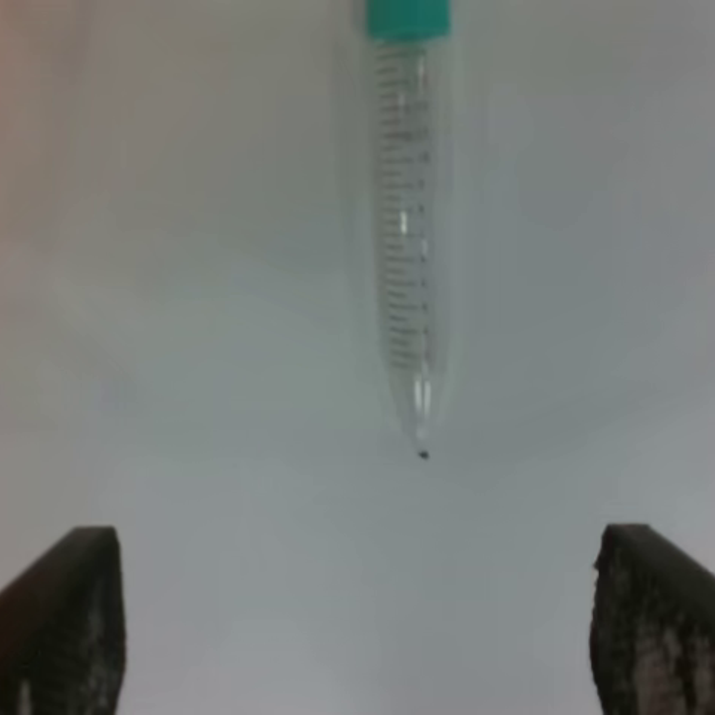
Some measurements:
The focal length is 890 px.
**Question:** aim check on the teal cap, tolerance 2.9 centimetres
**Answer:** Nope.

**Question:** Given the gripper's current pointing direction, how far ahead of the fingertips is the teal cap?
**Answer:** ~15.8 centimetres.

